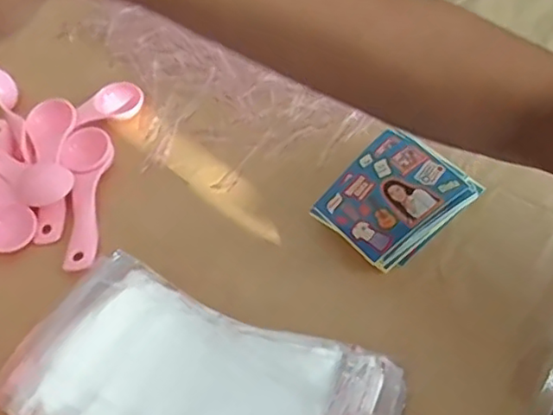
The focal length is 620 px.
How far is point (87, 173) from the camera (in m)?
0.417
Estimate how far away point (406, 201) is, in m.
0.411
